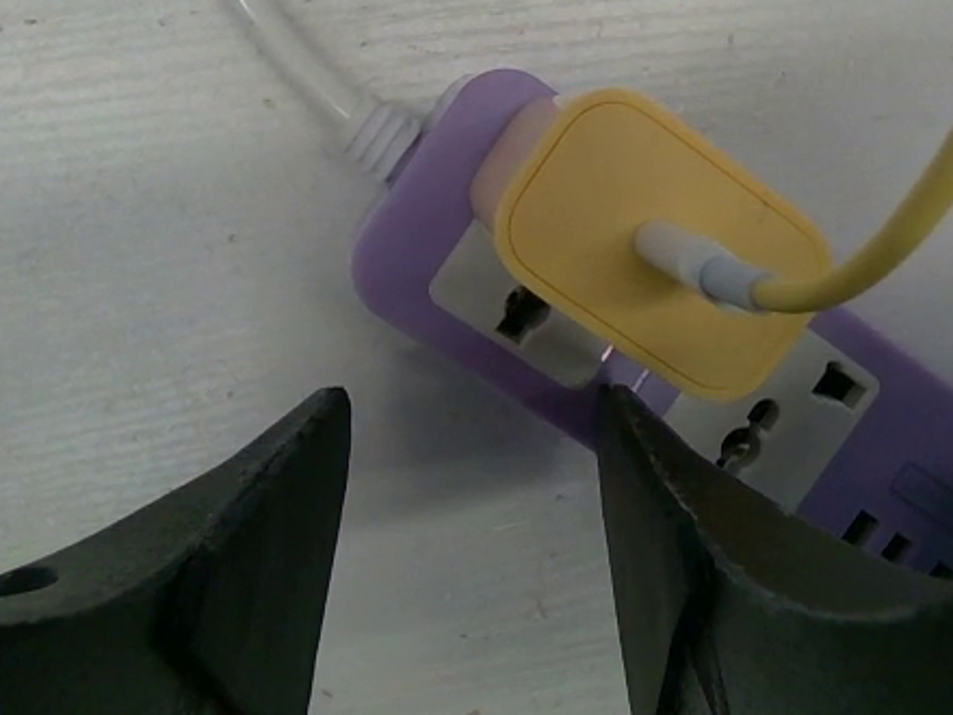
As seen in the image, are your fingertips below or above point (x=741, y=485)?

Above

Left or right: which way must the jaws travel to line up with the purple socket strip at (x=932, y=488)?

Right

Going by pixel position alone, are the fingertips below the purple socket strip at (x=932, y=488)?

No

